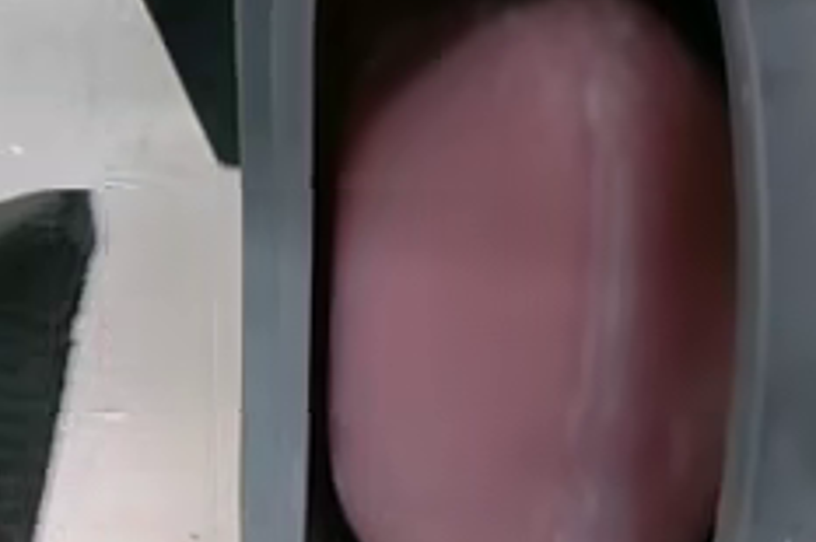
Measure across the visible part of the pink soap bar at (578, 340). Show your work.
True span ≈ 2.2 cm
Opposite edges: (330, 340), (730, 340)
Span in the image = 730 - 330 = 400 px
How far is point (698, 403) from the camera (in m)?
0.069
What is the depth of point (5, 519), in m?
0.080
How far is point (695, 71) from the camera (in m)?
0.070
